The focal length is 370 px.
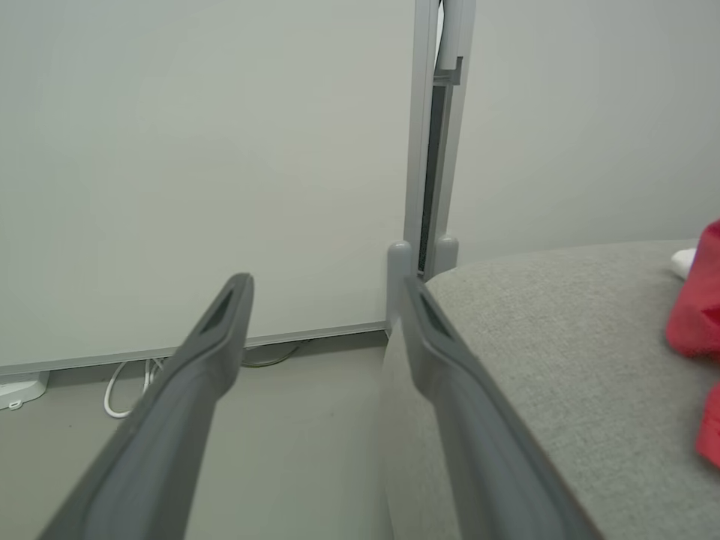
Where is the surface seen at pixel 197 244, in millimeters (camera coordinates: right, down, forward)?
(-242, -39, 527)

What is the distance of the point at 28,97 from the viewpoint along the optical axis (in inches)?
15.33

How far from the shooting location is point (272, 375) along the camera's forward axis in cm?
67.1

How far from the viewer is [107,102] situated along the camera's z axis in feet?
1.35

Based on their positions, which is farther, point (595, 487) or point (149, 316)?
point (149, 316)

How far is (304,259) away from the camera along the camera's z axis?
0.58m

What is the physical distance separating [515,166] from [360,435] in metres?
0.48

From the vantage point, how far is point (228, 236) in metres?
0.53

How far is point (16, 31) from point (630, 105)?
805 millimetres

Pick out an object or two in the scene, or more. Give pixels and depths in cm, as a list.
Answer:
- pale wall (113, 150): 43.9 cm
- seat (564, 337): 23.8 cm

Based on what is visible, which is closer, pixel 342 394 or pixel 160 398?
pixel 160 398

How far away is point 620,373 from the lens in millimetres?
206

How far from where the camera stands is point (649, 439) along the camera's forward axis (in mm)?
174

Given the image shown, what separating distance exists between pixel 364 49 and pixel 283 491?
586mm

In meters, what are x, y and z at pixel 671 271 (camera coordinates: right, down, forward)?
(0.235, 0.001, 0.289)

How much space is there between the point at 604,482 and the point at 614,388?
0.177 feet

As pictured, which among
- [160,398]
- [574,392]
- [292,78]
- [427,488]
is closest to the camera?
[160,398]

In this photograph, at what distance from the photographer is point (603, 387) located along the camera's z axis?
201mm
